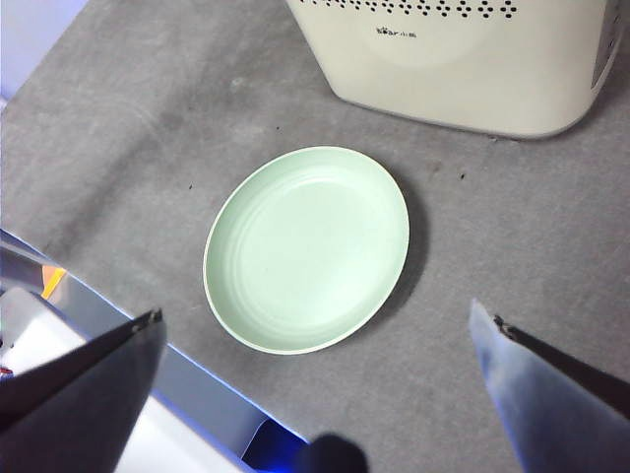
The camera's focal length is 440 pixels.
With the gripper opened to 0.1 m, will the plate seen at (307, 247) fit between the fingers? True or false?
Answer:
False.
